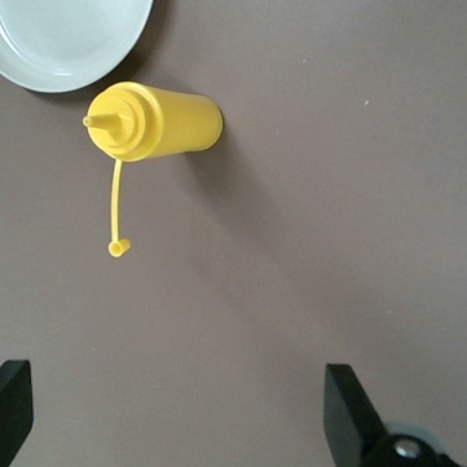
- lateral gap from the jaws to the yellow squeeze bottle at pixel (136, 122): left 32 mm
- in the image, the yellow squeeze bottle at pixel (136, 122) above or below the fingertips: above
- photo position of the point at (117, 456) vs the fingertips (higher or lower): lower
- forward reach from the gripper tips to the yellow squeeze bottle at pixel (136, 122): 129 mm
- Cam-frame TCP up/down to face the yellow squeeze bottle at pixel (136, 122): up
